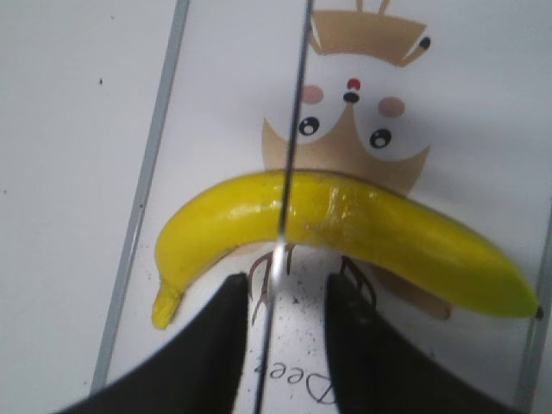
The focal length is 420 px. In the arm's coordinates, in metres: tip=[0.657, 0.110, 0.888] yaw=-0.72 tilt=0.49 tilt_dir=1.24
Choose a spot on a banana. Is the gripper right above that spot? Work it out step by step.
Banana: at (345, 225)
Going straight down, the gripper lands at: (321, 275)
Gap right in the image ~ 0.014 m
Gap up in the image ~ 0.025 m
Image right, in the arm's axes = (cos(yaw), sin(yaw)) = (cos(-0.72), sin(-0.72)) = (0.752, -0.659)
Image up, in the arm's axes = (-sin(yaw), cos(yaw)) = (0.659, 0.752)
Move = gap right * image right + gap up * image up = 0.014 * (0.752, -0.659) + 0.025 * (0.659, 0.752) = (0.027, 0.010) m
New position = tip + move = (0.657, 0.110) + (0.027, 0.010) = (0.684, 0.120) m
Distance to move = sqrt(0.027**2 + 0.010**2) = 0.029 m
Lined up (within 0.02 m)? 0.029 >= 0.02, so no
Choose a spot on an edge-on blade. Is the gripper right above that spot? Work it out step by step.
Edge-on blade: at (298, 103)
Going straight down, the gripper lands at: (321, 275)
Gap right in the image ~ -0.012 m
Gap up in the image ~ 0.091 m
Image right, in the arm's axes = (cos(yaw), sin(yaw)) = (cos(-0.72), sin(-0.72)) = (0.752, -0.659)
Image up, in the arm's axes = (-sin(yaw), cos(yaw)) = (0.659, 0.752)
Move = gap right * image right + gap up * image up = -0.012 * (0.752, -0.659) + 0.091 * (0.659, 0.752) = (0.051, 0.076) m
New position = tip + move = (0.657, 0.110) + (0.051, 0.076) = (0.708, 0.186) m
Distance to move = sqrt(0.051**2 + 0.076**2) = 0.092 m
Lined up (within 0.02 m)? 0.092 >= 0.02, so no
